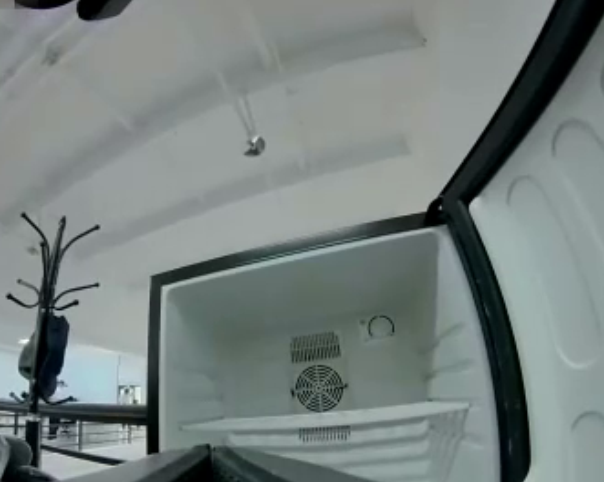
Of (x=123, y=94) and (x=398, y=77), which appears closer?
(x=123, y=94)

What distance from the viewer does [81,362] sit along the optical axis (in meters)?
4.24

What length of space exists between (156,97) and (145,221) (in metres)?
1.99

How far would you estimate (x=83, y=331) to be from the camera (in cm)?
435.6

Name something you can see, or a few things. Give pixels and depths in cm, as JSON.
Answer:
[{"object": "open mini fridge", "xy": [314, 369], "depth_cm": 50.1}]

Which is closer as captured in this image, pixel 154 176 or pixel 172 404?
pixel 172 404

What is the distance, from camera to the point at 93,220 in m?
3.34

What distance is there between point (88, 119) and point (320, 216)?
3.42 metres

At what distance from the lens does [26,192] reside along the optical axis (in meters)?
2.51

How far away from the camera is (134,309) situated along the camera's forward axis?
487.9cm

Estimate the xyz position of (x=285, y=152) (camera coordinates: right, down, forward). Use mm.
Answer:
(-168, -1071, 3438)

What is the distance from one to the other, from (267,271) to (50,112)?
318.5 cm

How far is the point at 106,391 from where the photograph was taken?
4.37 m

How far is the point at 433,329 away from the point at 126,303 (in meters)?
5.79

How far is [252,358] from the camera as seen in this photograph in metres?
0.52

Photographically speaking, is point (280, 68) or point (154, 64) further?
point (280, 68)

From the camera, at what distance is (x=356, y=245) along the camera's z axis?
0.36 meters

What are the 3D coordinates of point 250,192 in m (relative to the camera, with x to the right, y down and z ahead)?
(-0.679, -0.680, 3.851)
